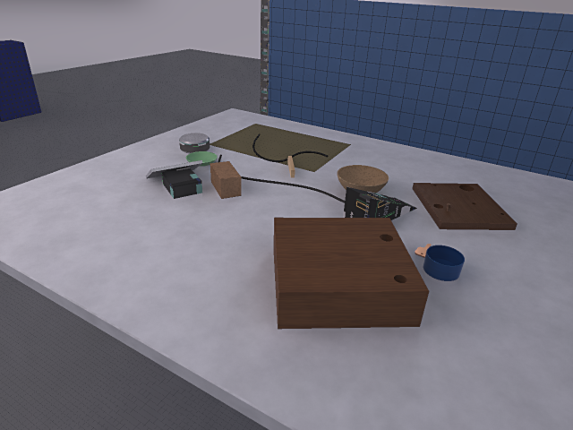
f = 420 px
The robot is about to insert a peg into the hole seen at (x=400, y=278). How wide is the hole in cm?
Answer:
1.9
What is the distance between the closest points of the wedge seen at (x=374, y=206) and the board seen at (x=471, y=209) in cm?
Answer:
1.8
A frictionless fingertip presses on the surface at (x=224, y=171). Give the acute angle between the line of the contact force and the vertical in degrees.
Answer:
0
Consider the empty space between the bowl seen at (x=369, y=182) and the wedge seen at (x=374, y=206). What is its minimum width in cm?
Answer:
1.4
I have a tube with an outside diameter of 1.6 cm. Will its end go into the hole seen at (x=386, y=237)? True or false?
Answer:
True
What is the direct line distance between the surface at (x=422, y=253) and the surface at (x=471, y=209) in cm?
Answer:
21.7
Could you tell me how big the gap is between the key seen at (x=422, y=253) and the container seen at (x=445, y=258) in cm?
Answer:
0.6
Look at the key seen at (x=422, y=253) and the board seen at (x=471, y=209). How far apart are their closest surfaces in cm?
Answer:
7.0
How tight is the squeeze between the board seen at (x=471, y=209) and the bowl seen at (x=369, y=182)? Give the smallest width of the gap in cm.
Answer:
7.9
